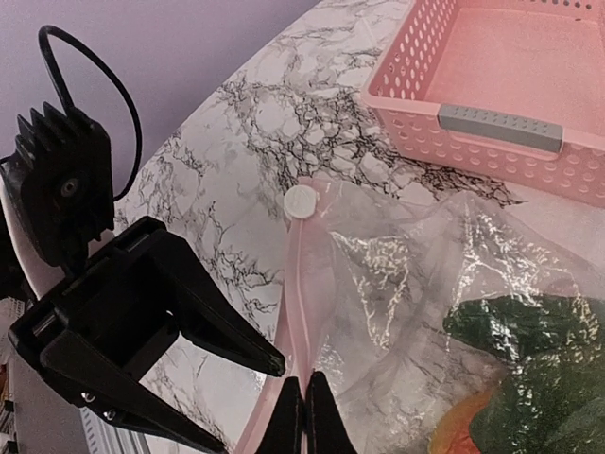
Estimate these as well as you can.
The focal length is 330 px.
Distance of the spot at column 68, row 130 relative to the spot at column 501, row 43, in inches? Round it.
16
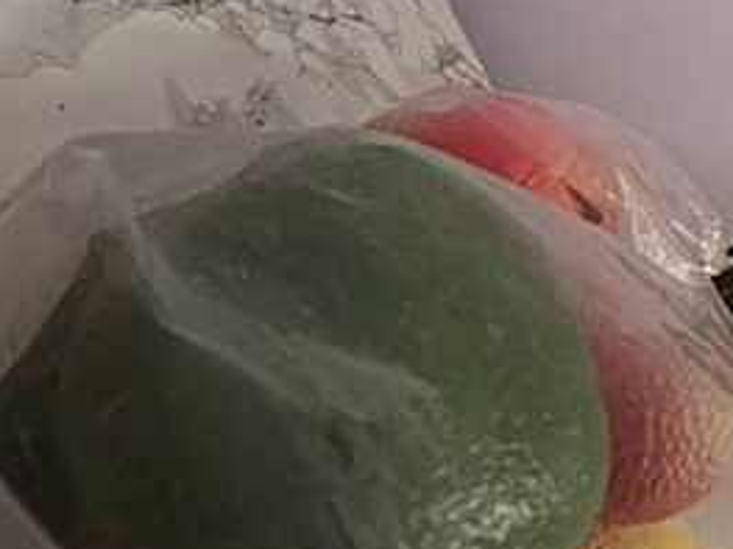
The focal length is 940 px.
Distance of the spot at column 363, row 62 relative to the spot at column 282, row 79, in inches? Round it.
4
